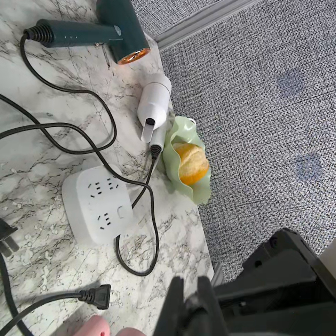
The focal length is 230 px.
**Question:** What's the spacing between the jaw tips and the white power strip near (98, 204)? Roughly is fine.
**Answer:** About 10 in

